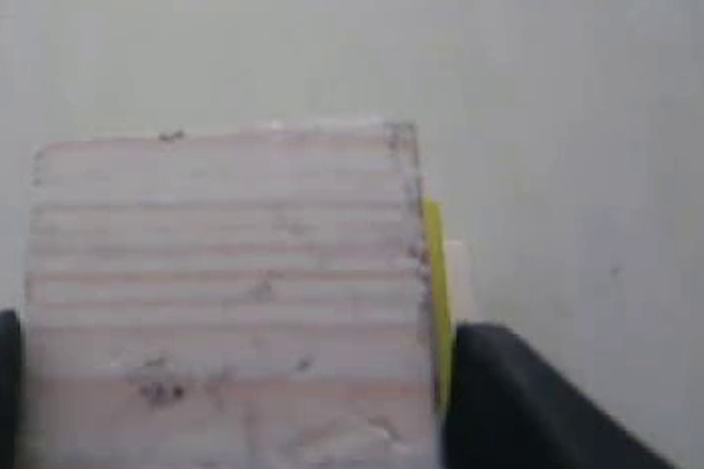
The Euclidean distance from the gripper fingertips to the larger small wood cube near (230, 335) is 0.4 inches.
